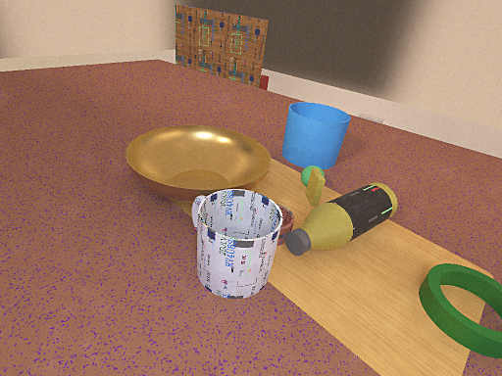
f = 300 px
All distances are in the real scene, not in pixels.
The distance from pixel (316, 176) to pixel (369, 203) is 9 cm.
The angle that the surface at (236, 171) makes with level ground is 32°.
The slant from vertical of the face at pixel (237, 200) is 0°.
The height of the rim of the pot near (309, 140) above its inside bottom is 9 cm.
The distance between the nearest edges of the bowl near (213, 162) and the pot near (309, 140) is 10 cm.
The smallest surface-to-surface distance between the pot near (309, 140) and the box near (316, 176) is 9 cm.
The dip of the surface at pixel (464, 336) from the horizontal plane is 90°.
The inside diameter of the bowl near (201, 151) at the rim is 21 cm.
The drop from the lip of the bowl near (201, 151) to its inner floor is 6 cm.
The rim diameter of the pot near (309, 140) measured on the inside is 12 cm.
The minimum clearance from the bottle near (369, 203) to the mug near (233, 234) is 2 cm.
